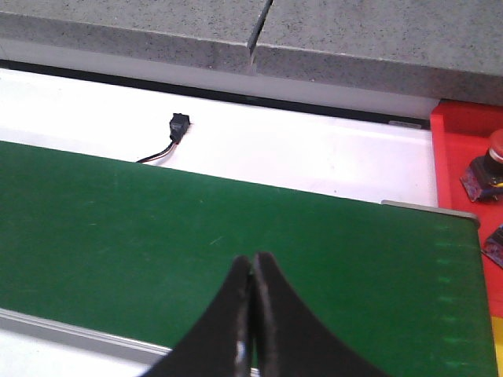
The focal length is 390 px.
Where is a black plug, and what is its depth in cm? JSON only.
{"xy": [181, 122], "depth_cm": 47.1}
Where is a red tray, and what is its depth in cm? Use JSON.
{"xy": [461, 125], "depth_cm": 45.3}
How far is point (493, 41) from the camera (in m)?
0.424
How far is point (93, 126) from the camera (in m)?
0.487
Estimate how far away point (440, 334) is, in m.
0.263
